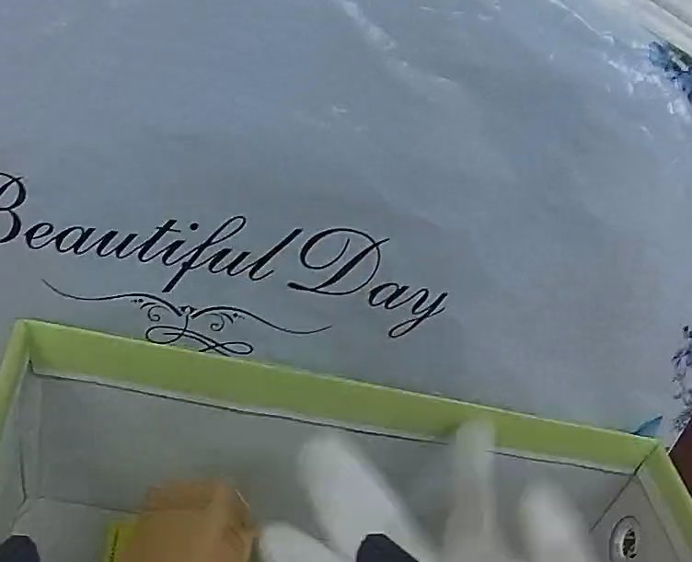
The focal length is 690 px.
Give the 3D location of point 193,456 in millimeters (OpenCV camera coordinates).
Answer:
(-57, 66, 247)

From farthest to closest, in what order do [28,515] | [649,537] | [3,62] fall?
[649,537]
[28,515]
[3,62]

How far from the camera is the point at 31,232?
201 millimetres

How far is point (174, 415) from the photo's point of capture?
238mm

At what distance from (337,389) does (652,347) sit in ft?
0.454

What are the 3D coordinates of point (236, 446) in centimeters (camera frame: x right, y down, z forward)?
(-4.0, 6.2, 24.8)

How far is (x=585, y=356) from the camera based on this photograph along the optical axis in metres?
0.266

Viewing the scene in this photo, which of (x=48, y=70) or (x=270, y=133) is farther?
(x=270, y=133)

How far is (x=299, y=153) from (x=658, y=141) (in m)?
0.131

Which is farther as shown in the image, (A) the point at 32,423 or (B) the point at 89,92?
(A) the point at 32,423

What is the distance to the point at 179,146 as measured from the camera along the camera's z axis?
0.199m

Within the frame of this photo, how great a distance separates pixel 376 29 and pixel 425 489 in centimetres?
17.7

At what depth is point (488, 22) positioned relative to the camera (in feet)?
0.656

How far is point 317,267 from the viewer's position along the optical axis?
0.745ft

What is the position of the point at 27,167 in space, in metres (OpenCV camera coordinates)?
(-0.095, -0.037, 0.191)

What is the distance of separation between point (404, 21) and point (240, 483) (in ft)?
0.583

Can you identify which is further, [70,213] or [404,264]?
[404,264]

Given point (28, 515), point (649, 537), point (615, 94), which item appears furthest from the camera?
point (649, 537)

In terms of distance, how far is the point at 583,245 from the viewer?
24.2 cm

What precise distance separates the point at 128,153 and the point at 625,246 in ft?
0.587

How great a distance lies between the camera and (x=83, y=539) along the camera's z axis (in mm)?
239

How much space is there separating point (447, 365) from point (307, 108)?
0.110 metres

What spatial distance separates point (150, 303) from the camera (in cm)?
22.3
